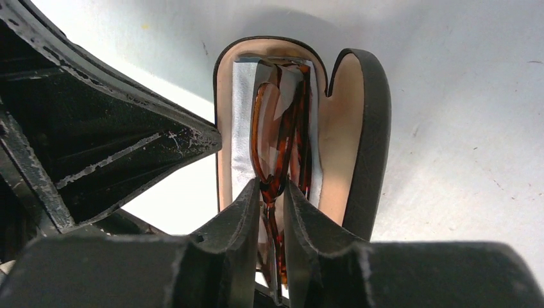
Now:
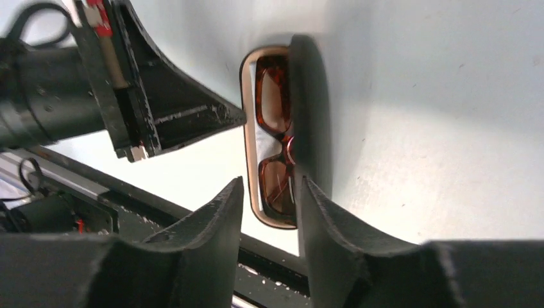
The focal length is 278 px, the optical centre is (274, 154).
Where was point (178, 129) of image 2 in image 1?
[121, 172]
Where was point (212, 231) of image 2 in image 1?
on the gripper
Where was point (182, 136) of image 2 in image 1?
[129, 180]
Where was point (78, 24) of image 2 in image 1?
out of view
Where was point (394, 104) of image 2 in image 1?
[438, 163]
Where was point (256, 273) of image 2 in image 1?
hidden
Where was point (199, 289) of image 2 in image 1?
on the gripper
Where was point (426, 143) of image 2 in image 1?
[460, 216]
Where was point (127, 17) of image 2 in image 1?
moved
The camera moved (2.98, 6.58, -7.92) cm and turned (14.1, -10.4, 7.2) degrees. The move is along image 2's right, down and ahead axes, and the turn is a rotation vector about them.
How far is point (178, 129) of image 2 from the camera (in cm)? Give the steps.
Same point in image 1: (121, 172)
Lens distortion: small
Corrected for the turn = (121, 172) rotated by (-14.1, 10.4, -7.2) degrees = (183, 255)
Parallax in y = 255 - 129 = 126 px
Pixels from centre = 255 - 154 = 101 px
Depth = (focal length * move down - pixels from centre * move ahead) / parallax = (278 * 6.58 - 101 * (-7.92)) / 126 = (1829.24 - (-799.92)) / 126 = 2629.16 / 126 = 20.9 cm
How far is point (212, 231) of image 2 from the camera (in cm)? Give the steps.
Same point in image 1: it moves with the camera, so can't triangulate
Depth ≈ 8.0 cm
